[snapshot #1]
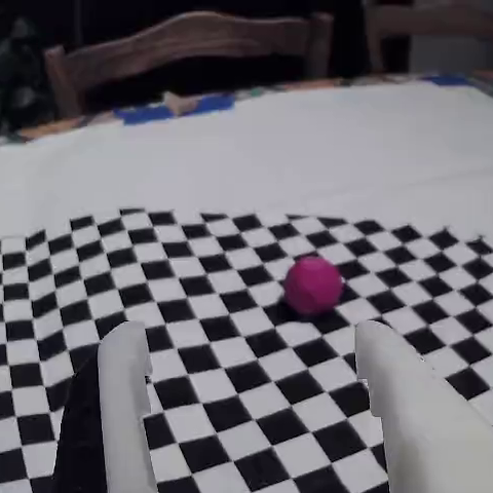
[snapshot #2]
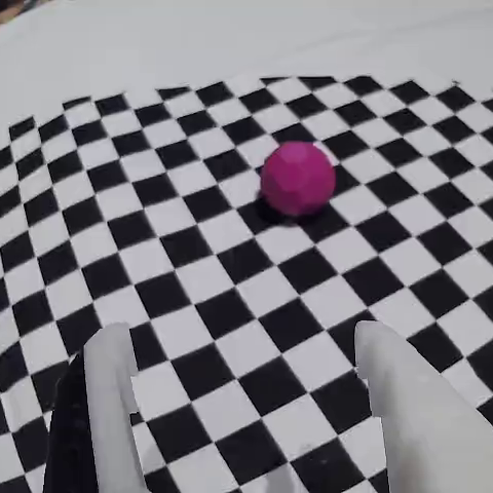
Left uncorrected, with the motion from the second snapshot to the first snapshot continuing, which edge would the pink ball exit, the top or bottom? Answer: bottom
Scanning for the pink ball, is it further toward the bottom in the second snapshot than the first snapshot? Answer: no
